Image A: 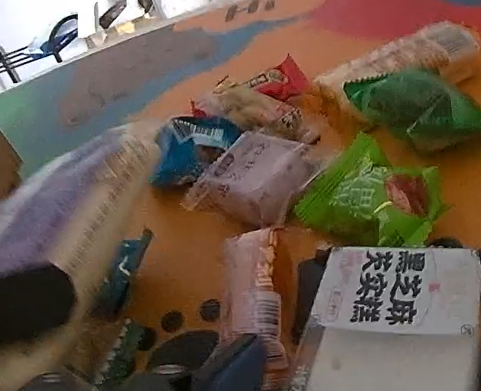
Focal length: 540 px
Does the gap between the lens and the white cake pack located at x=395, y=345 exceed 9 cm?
yes
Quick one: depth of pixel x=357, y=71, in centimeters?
about 27.2 cm
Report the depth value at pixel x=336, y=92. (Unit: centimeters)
about 26.9 cm
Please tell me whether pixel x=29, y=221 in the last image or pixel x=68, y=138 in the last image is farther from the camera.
pixel x=68, y=138 in the last image
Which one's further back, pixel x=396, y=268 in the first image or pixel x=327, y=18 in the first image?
pixel x=327, y=18 in the first image
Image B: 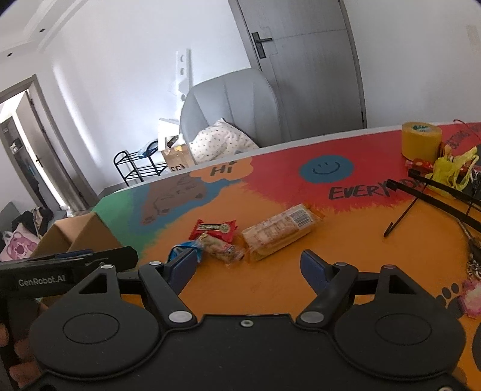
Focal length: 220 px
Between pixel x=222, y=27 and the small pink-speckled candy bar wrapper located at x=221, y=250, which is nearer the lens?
the small pink-speckled candy bar wrapper located at x=221, y=250
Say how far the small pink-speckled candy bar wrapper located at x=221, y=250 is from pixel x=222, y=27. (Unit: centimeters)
about 187.1 cm
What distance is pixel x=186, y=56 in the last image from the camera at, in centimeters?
about 159.0 cm
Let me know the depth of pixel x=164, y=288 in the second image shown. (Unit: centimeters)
about 7.1 cm
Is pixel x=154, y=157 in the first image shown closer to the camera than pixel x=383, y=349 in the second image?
no
